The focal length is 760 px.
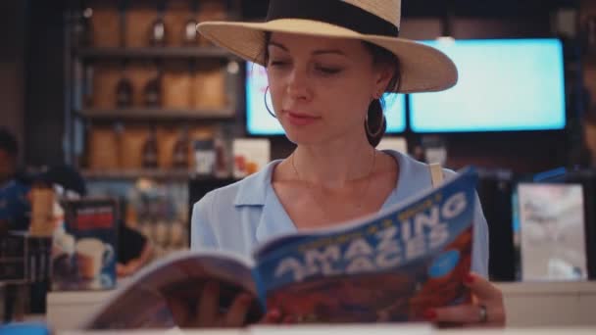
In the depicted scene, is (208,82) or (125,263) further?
(208,82)

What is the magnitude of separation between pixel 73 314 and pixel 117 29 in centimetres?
361

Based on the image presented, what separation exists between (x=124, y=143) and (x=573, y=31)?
11.0 ft

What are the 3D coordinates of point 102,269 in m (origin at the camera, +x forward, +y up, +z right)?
(2.57, -0.35, -0.67)

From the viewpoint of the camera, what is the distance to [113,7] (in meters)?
5.71

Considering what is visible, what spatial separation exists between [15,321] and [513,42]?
374 centimetres

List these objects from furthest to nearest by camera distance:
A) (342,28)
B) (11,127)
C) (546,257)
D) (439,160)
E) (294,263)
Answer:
(11,127) → (439,160) → (546,257) → (342,28) → (294,263)

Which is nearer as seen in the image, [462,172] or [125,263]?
[462,172]

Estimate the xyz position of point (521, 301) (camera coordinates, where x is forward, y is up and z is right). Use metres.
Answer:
(2.54, -0.45, 0.75)

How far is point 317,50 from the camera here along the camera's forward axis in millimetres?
1250

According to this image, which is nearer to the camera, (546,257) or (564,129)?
(546,257)

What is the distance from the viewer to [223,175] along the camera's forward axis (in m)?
3.11

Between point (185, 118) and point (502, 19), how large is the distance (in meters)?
2.41

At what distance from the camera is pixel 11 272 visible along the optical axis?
258 centimetres

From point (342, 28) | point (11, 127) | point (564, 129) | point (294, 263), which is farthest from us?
point (11, 127)

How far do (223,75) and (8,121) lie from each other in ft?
6.04

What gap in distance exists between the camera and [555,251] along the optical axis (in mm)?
2781

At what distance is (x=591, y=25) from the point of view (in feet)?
17.0

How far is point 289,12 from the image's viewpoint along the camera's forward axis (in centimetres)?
131

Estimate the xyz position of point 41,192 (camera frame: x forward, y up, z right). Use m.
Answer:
(2.71, -0.09, -0.92)

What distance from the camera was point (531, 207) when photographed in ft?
9.15

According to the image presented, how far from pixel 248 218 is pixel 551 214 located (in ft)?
5.67

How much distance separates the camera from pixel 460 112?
5027 millimetres
